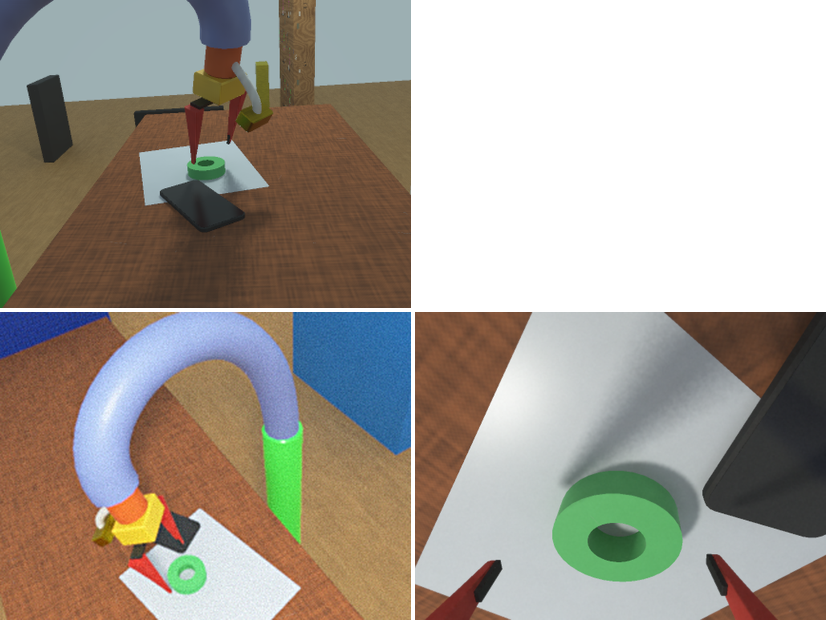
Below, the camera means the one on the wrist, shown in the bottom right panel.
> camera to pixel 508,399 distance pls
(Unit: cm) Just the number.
12.2
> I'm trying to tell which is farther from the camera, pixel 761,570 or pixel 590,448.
pixel 761,570
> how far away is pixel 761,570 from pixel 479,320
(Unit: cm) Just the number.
21.2
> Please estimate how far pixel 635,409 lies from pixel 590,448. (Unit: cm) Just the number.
3.1
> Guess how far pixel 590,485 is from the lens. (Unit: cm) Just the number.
13.5
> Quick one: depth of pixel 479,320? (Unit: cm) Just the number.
10.5
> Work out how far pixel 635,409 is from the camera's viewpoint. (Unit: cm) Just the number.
12.2
